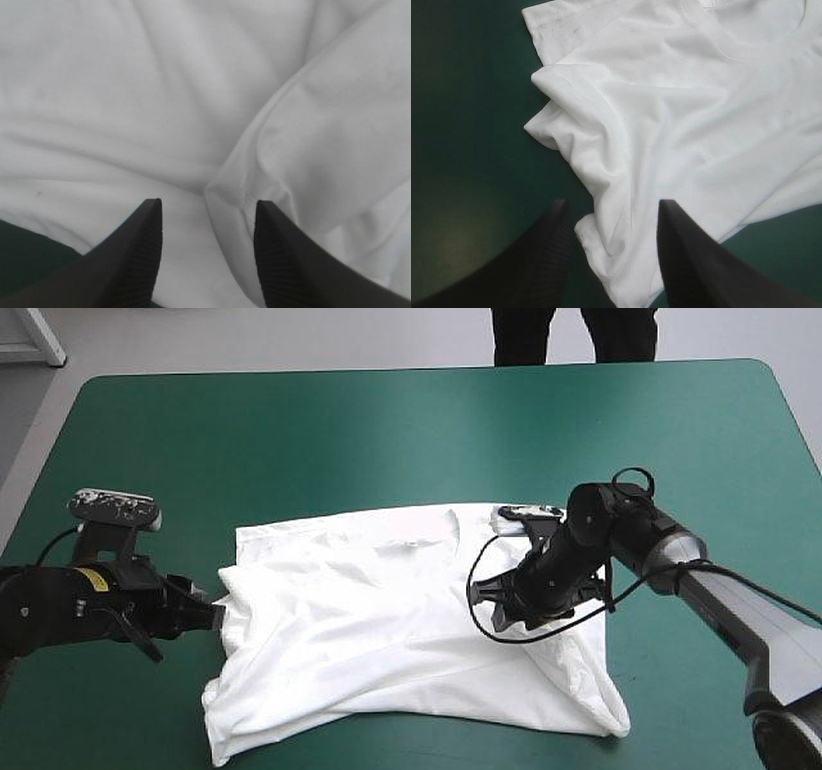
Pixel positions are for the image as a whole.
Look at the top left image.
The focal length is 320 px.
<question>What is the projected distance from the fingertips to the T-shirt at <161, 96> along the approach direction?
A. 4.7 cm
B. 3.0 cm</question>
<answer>A.</answer>
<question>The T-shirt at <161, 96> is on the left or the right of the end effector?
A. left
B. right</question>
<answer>A.</answer>
